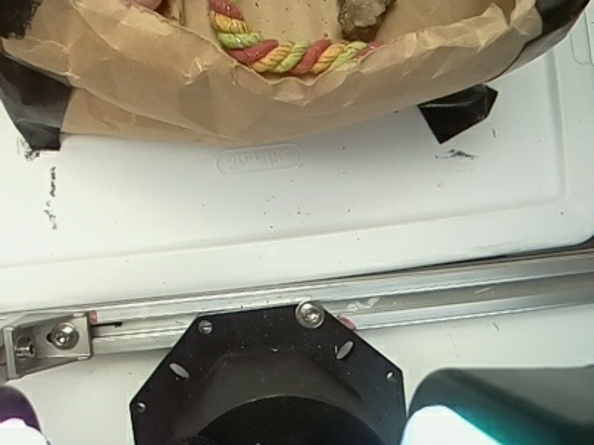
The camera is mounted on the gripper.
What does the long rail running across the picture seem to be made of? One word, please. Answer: Metal
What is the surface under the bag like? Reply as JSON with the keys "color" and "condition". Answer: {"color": "white", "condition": "scuffed with dark marks and specks"}
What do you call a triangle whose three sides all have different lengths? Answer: A scalene triangle
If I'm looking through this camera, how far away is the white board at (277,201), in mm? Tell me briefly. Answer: 286 millimetres or so.
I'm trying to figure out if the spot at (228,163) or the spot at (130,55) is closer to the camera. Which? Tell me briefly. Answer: The spot at (130,55).
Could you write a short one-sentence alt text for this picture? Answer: An open container holding a colorful twisted rope-like item sits above a metal rail and a black mounting plate.
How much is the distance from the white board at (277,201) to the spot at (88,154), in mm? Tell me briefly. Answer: Estimated: 114 millimetres.
